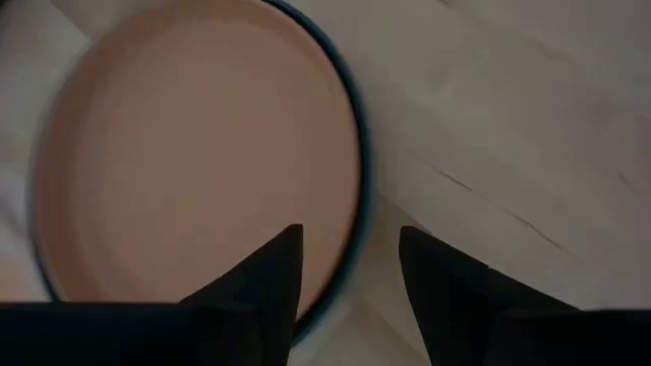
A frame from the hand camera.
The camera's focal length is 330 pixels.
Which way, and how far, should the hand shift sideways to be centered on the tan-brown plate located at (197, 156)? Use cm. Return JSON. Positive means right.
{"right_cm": -8.4}
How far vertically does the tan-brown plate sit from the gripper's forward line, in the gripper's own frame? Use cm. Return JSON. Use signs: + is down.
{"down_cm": -0.8}
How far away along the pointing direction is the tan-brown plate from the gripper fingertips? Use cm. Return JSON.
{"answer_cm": 8.4}
